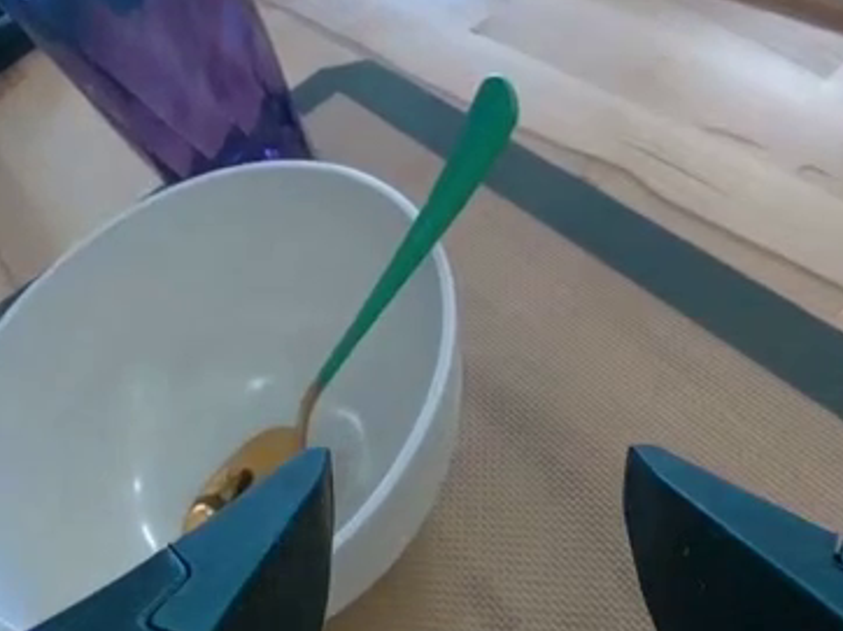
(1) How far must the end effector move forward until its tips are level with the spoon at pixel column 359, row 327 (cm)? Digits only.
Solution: 10
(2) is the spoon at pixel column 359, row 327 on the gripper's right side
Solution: No.
